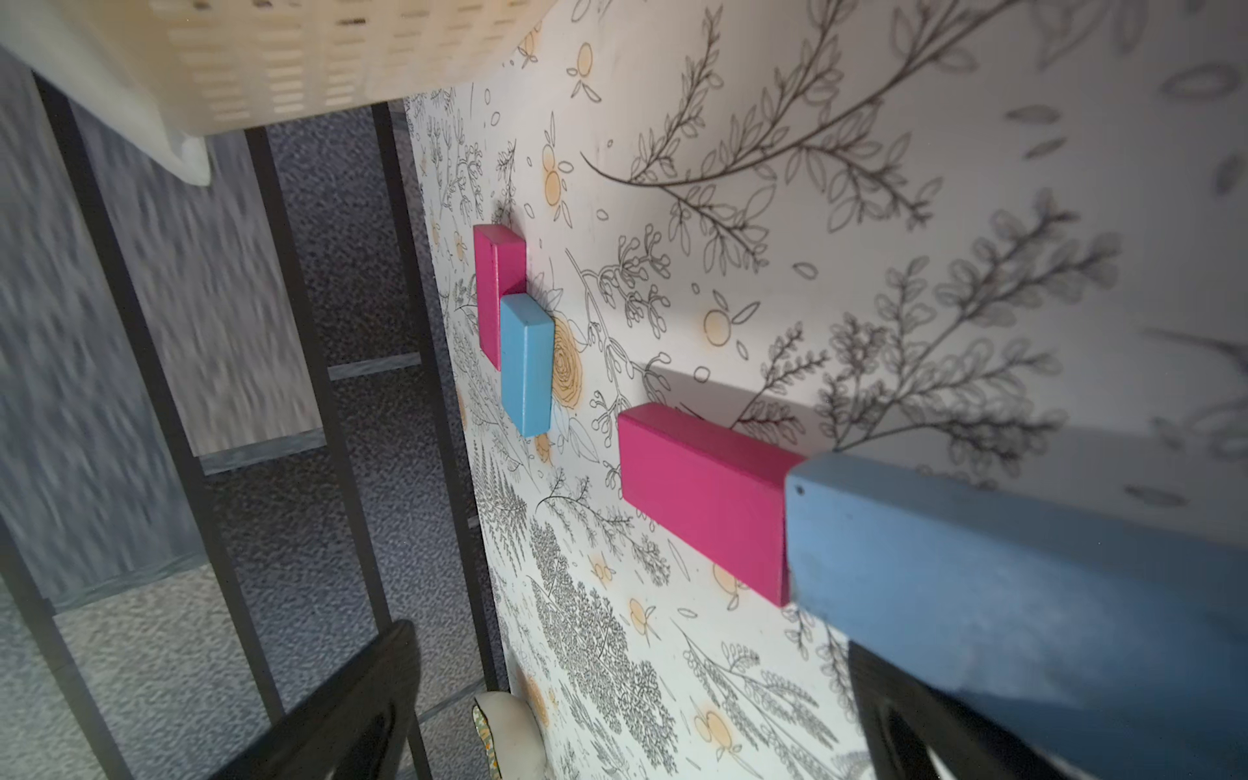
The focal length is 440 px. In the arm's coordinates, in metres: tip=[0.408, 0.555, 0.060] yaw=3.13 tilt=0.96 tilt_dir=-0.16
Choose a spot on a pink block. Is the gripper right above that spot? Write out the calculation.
Pink block: pixel (704, 478)
Spot straight below the gripper: (729, 582)
Offset right in the image ≈ -0.009 m
Offset up in the image ≈ 0.024 m
Image right, in the arm's axes = (cos(yaw), sin(yaw)) = (cos(3.13), sin(3.13)) = (-1.000, 0.012)
Image up, in the arm's axes = (-sin(yaw), cos(yaw)) = (-0.012, -1.000)
Move = offset right × image right + offset up × image up = -0.009 × (-1.000, 0.012) + 0.024 × (-0.012, -1.000) = (0.009, -0.024) m
Goal = tip + move = (0.408, 0.555) + (0.009, -0.024) = (0.417, 0.531) m
Length of the move = √(0.009² + (-0.024)²) = 0.026 m
Lined up (within 0.02 m)? 0.026 ≥ 0.02, so no
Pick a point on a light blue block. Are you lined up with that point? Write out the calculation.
Light blue block: pixel (1072, 619)
Spot straight below the gripper: (729, 582)
Offset right in the image ≈ 0.057 m
Offset up in the image ≈ 0.035 m (as if seen from straight overhead; perspective puts the point's pixel below the landing spot)
Image right, in the arm's axes = (cos(yaw), sin(yaw)) = (cos(3.13), sin(3.13)) = (-1.000, 0.012)
Image up, in the arm's axes = (-sin(yaw), cos(yaw)) = (-0.012, -1.000)
Move = offset right × image right + offset up × image up = 0.057 × (-1.000, 0.012) + 0.035 × (-0.012, -1.000) = (-0.057, -0.034) m
Goal = tip + move = (0.408, 0.555) + (-0.057, -0.034) = (0.351, 0.521) m
Length of the move = √((-0.057)² + (-0.034)²) = 0.066 m
Lined up (within 0.02 m)? 0.066 ≥ 0.02, so no
